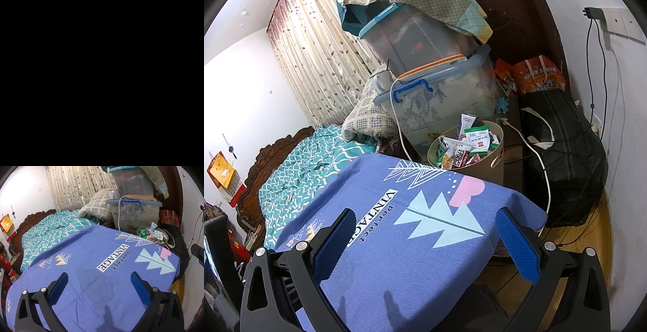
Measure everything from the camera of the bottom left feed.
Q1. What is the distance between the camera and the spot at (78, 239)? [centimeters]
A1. approx. 53.5 centimeters

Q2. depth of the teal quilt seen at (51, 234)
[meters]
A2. approx. 0.865 meters

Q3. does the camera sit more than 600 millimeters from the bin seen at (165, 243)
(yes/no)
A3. no

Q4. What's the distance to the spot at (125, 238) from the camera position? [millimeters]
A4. approx. 390 millimeters

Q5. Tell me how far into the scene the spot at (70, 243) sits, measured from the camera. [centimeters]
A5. approx. 51.4 centimeters

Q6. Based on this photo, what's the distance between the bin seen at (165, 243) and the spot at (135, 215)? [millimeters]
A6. approx. 321 millimeters

